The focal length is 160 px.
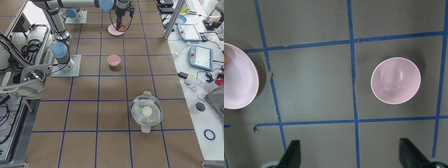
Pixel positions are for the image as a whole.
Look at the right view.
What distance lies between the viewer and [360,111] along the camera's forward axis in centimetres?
48.8

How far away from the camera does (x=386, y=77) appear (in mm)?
448

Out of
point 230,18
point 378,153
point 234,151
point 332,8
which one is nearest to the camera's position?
point 332,8

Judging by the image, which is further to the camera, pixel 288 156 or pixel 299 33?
pixel 299 33

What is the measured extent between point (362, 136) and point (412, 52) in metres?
0.288

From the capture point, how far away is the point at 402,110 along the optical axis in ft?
1.568

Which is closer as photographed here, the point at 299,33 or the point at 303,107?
the point at 299,33

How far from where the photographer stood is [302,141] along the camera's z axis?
535 millimetres

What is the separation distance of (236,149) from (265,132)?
0.137 m

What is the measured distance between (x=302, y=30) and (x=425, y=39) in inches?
12.67

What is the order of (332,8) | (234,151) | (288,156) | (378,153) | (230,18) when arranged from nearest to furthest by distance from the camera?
(288,156)
(332,8)
(230,18)
(378,153)
(234,151)

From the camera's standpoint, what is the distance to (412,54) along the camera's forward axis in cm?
43.0

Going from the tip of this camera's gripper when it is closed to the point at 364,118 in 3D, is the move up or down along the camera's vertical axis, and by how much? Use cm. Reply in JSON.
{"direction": "down", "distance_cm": 4.6}

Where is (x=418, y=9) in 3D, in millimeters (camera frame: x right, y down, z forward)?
(201, -184, 397)

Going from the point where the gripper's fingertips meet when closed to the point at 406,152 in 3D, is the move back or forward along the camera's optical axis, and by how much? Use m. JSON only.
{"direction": "back", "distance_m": 0.030}

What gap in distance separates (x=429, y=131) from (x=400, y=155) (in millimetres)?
418

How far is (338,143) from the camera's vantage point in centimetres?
52.6

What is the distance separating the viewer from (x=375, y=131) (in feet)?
1.652

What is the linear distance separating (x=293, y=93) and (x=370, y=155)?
319 mm

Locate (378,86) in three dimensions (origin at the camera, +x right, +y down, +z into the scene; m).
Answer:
(0.116, 0.004, 0.443)

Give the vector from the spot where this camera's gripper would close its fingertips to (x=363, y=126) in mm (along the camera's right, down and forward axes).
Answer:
(72, 70, 341)

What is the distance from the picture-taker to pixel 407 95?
16.57 inches

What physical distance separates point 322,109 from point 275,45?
0.228 m

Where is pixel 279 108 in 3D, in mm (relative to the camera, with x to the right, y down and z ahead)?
(-179, 75, 507)

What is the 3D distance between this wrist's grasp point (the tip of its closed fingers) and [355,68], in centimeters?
31.2

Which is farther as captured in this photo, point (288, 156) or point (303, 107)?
point (303, 107)

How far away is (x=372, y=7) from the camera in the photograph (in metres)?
0.404
